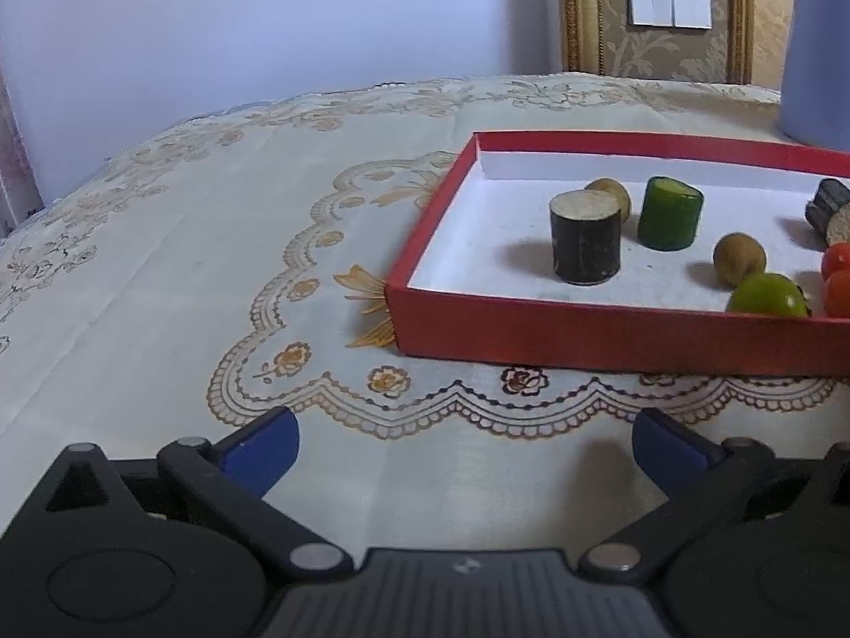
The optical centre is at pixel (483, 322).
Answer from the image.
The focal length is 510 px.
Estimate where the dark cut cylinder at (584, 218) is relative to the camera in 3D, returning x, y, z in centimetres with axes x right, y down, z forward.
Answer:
(5.1, -3.0, 21.5)
